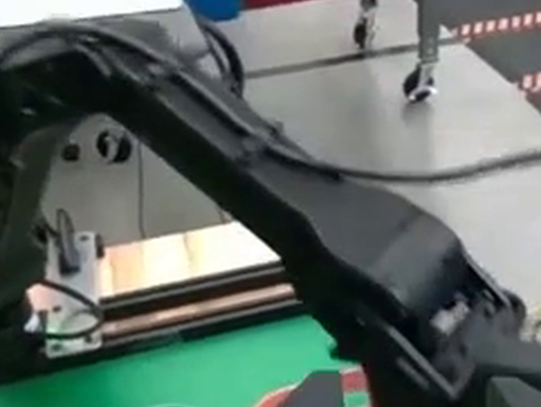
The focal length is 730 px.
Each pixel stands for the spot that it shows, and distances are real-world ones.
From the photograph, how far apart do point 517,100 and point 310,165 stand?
275.8cm

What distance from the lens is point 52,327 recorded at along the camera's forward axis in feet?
2.45

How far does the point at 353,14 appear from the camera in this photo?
3.73 m

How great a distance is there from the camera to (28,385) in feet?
2.35

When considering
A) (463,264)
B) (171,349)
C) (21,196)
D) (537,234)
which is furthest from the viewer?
(537,234)

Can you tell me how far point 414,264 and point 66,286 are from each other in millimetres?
516

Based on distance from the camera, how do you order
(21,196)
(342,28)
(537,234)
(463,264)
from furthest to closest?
1. (342,28)
2. (537,234)
3. (21,196)
4. (463,264)

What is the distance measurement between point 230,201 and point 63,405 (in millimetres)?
397

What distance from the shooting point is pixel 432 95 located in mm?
2999

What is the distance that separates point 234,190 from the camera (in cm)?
38.1

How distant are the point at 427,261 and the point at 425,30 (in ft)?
8.64

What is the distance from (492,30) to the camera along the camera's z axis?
3.50 meters

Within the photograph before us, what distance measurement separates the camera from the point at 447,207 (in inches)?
93.29

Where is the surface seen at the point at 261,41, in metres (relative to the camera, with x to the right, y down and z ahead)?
(-0.030, -0.746, 3.518)

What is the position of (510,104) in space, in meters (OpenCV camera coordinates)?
(0.969, -0.396, 2.899)

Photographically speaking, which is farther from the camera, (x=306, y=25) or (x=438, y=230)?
(x=306, y=25)

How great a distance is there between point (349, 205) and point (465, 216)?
2.04 meters

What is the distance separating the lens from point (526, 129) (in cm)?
273.1

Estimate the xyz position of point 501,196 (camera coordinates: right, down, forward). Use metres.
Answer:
(0.777, -0.023, 2.395)

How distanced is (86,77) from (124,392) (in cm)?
37.7

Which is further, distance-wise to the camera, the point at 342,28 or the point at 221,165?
the point at 342,28

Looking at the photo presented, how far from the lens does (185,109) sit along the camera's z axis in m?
0.39

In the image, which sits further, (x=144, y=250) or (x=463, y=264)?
(x=144, y=250)
